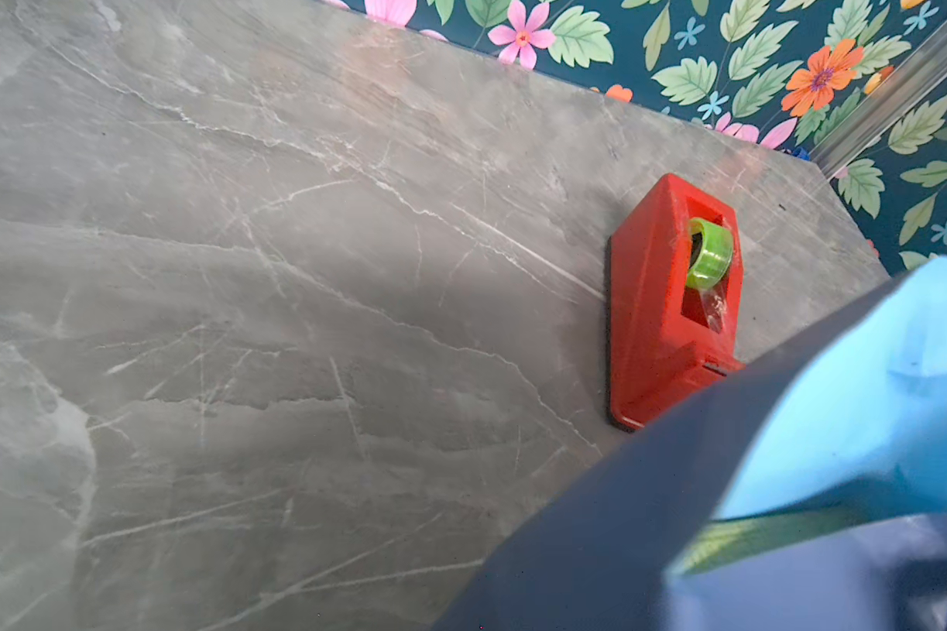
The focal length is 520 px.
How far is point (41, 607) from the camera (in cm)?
16.6
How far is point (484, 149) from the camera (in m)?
0.38
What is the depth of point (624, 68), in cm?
53.3
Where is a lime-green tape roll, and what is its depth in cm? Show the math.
Location: (711, 236)
Edges: (708, 288), (712, 223)
Size in pixels = √((712 − 708)² + (288 − 223)²) = 65 px
Real size ≈ 3.6 cm
Distance from the camera = focal length × real size / size in pixels = 520 × 3.6 / 65 = 28.8 cm
